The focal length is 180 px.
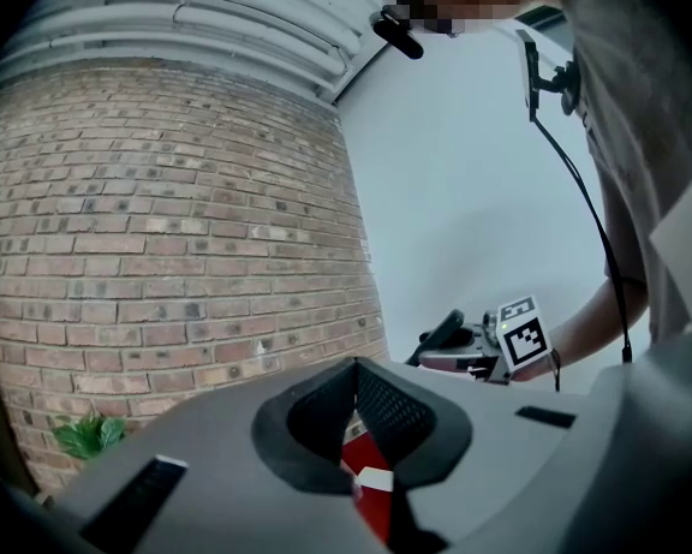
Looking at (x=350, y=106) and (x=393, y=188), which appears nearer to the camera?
(x=393, y=188)

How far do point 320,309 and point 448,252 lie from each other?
20.44 inches

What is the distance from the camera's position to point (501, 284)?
48.6cm

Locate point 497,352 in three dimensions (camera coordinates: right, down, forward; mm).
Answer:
(203, 105, 191)

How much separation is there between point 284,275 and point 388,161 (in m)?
0.734

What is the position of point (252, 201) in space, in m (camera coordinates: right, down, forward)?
(-0.326, -0.262, 0.562)

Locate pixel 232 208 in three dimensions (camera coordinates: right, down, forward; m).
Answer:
(-0.372, -0.221, 0.514)

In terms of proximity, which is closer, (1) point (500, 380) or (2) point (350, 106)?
(1) point (500, 380)

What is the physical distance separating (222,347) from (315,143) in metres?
1.005

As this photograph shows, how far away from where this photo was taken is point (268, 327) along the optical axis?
515mm

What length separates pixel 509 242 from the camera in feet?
1.509

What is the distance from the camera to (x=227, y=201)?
19.97 inches

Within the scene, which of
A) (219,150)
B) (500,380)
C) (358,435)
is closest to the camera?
(500,380)

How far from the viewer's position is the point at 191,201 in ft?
1.418

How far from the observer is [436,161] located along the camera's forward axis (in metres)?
0.623

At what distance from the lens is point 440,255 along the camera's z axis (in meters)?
0.643

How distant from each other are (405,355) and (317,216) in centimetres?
70.5

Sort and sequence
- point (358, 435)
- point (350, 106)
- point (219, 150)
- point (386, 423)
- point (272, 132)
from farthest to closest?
point (350, 106) > point (272, 132) > point (358, 435) > point (219, 150) > point (386, 423)

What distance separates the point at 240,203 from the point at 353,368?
25.07 inches

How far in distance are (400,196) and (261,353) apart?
2.675 feet

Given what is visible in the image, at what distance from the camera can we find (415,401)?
62 millimetres

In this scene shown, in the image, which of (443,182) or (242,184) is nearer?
(242,184)

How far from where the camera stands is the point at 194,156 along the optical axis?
443 mm
